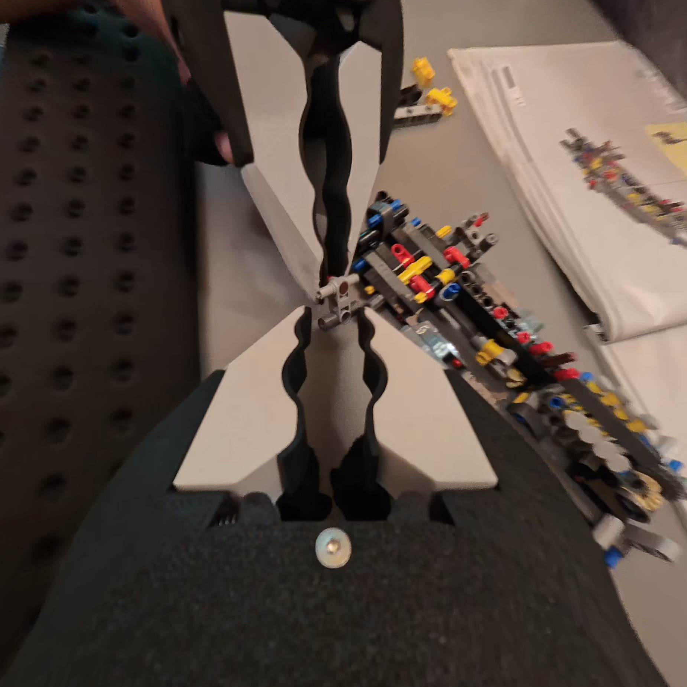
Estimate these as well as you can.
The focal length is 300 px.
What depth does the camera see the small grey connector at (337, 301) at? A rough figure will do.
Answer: Close to 14cm.
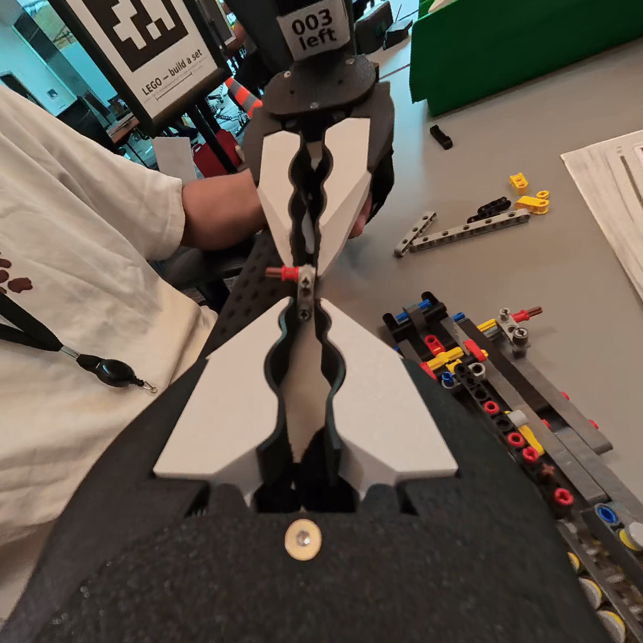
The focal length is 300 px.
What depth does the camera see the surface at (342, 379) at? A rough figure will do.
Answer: Close to 9cm.
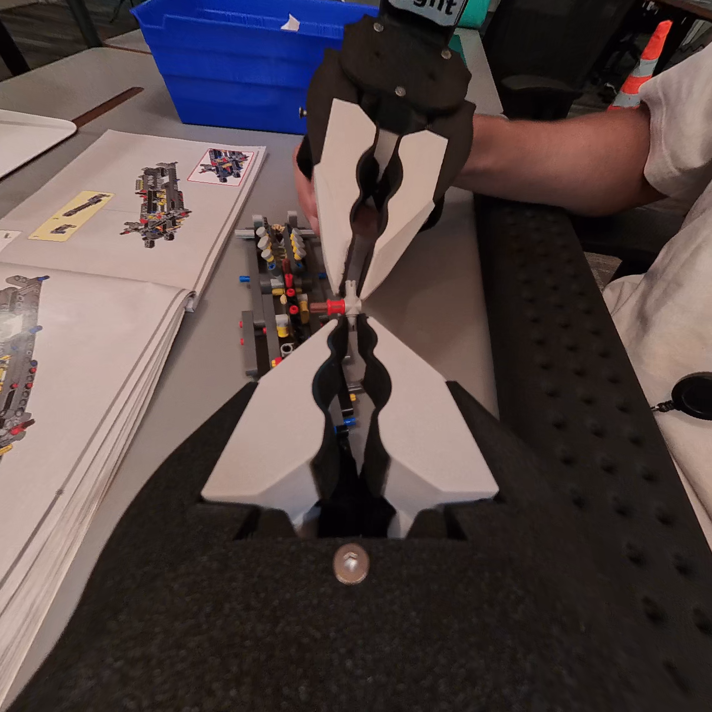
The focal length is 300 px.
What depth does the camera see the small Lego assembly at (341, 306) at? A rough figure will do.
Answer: Close to 14cm.
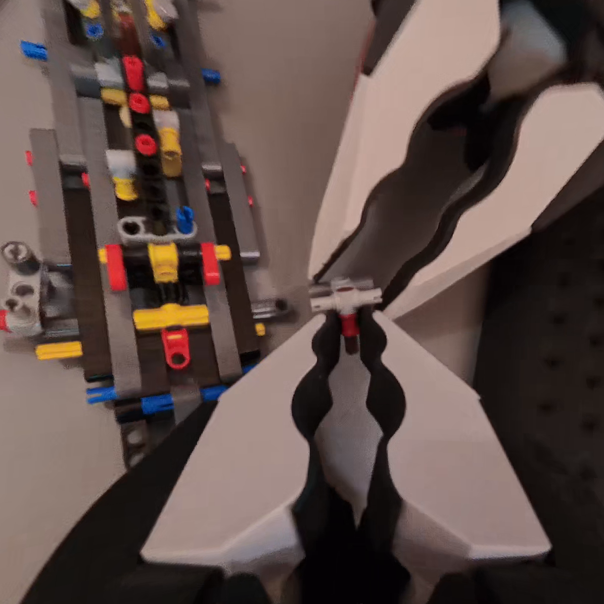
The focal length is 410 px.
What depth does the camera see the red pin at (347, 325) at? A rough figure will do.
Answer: Close to 14cm.
